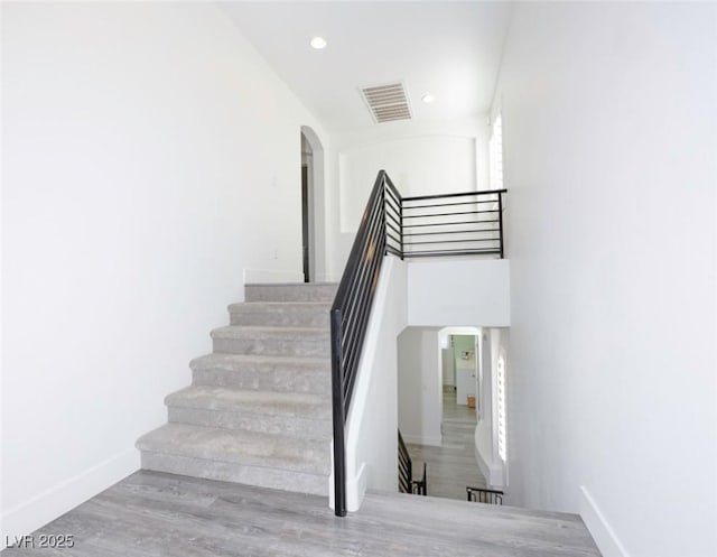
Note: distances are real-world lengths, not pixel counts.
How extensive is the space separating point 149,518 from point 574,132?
2.67m

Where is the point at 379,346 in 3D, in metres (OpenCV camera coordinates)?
(0.14, 0.45, 2.34)

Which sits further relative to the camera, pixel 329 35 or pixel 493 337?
pixel 493 337

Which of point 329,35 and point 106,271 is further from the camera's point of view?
point 329,35

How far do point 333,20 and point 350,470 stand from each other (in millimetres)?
3797

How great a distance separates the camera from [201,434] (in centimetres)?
219

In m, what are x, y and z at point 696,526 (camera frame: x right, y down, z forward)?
(0.86, 0.63, 0.89)

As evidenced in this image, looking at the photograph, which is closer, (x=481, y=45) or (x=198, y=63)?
(x=198, y=63)

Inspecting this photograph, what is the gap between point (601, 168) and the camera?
1.36 m

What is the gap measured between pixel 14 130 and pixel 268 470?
2048 mm

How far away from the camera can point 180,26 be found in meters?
2.76

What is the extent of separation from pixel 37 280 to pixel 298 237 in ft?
10.6

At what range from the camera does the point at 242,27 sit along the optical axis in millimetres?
3498

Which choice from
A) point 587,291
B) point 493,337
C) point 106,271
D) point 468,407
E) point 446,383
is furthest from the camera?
point 446,383

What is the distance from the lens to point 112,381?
2059 mm

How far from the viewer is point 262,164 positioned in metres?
3.95

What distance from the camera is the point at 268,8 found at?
10.7 ft

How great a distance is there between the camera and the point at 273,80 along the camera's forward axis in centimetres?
425

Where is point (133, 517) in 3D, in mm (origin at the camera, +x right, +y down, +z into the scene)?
(-1069, 1136, 1678)

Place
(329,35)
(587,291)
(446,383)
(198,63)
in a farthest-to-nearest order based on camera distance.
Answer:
(446,383), (329,35), (198,63), (587,291)

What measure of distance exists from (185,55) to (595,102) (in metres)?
2.91

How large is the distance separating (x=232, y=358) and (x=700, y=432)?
2619 millimetres

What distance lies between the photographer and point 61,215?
1797mm
